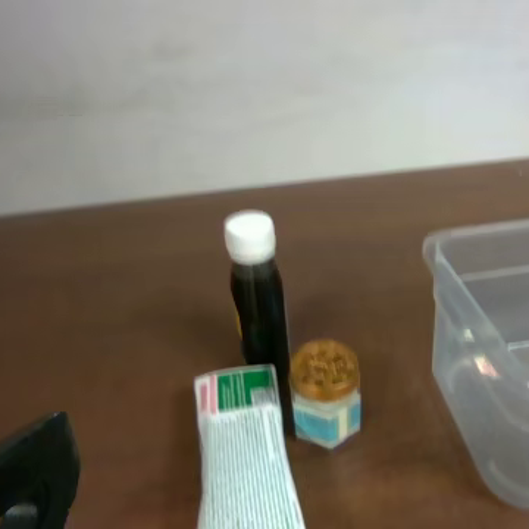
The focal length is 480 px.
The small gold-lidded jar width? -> 3.5 cm
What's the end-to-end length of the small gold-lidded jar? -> 6.1 cm
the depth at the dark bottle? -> 28.0 cm
